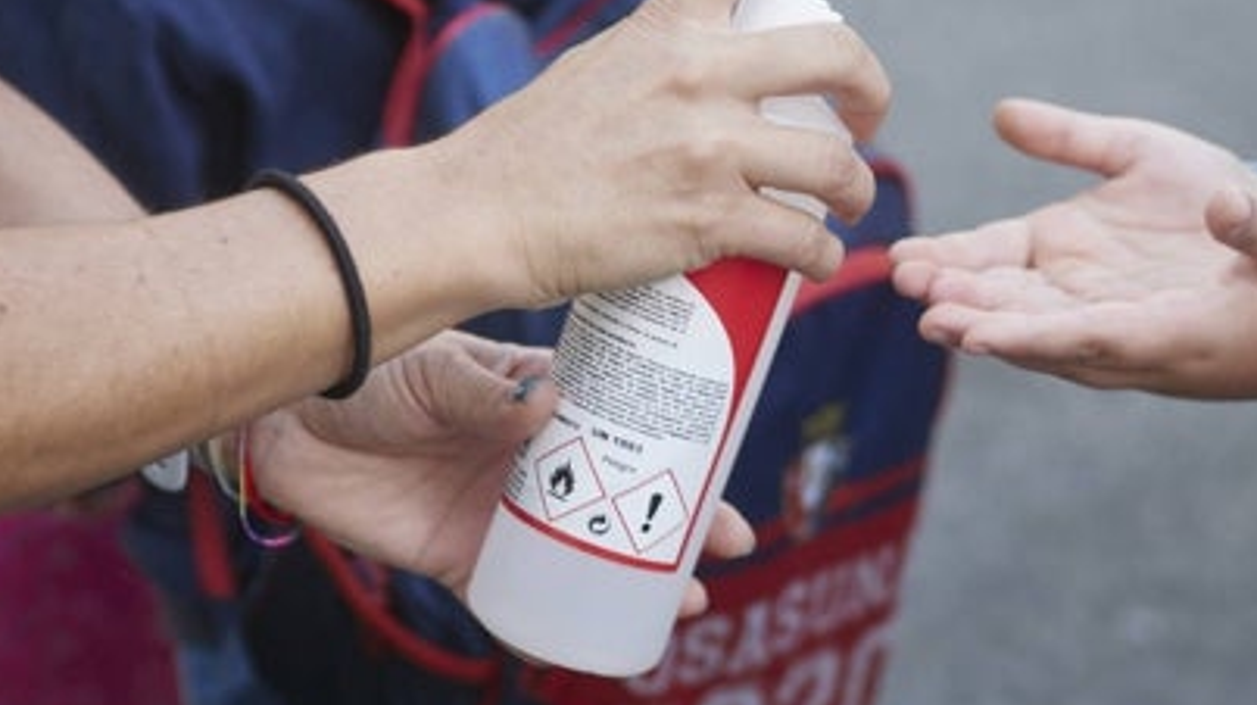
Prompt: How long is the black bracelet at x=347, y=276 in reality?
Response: 63 mm.

